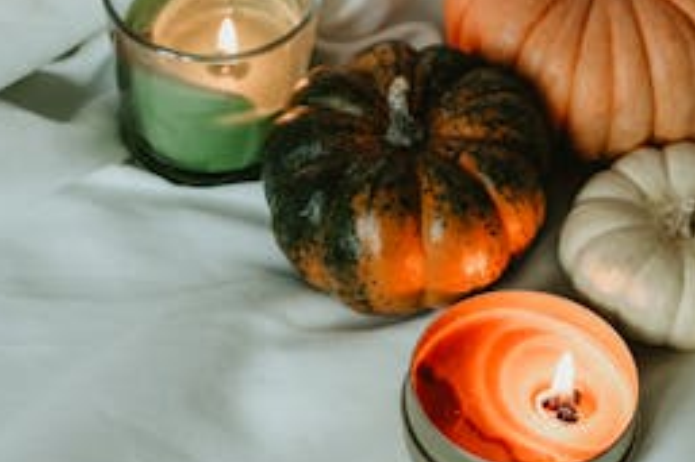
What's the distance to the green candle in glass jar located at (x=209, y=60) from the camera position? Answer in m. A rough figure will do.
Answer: 0.68 metres from the camera.
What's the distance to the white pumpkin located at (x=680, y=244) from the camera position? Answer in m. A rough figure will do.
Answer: 0.67 metres from the camera.
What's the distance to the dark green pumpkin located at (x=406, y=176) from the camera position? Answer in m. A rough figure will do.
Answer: 0.66 metres from the camera.
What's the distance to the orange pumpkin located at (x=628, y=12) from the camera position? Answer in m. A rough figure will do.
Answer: 0.70 metres from the camera.
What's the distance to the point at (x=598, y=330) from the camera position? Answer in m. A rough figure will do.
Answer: 0.65 metres from the camera.
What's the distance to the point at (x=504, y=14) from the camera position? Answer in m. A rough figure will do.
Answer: 0.70 metres from the camera.
